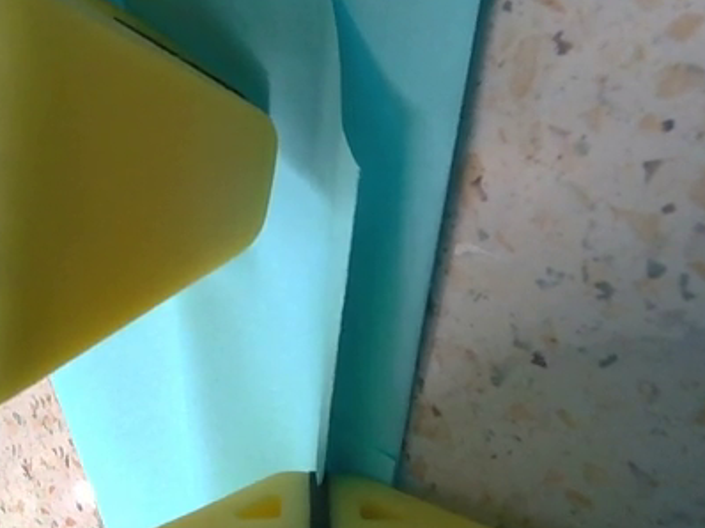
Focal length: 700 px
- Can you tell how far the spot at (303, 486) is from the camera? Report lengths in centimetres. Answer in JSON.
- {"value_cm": 8.4}
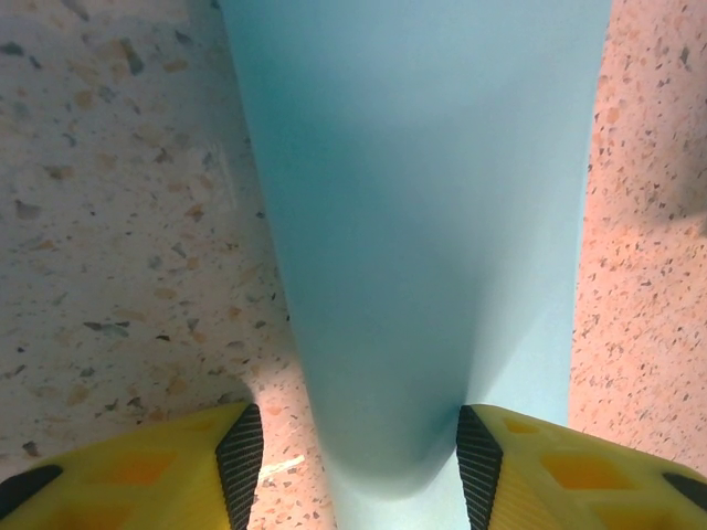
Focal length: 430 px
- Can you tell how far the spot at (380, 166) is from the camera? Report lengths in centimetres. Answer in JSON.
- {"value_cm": 8.2}
